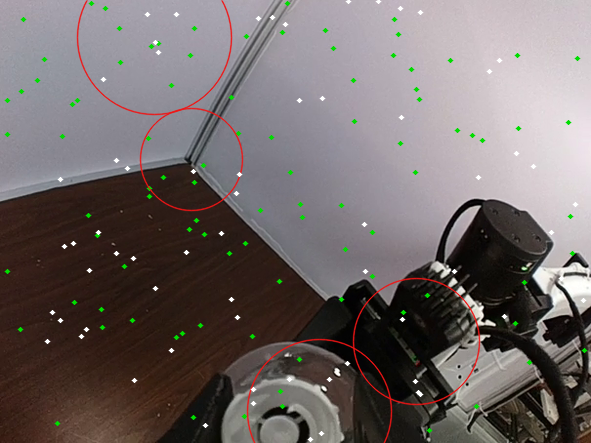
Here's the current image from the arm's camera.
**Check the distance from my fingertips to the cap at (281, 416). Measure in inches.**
0.4 inches.

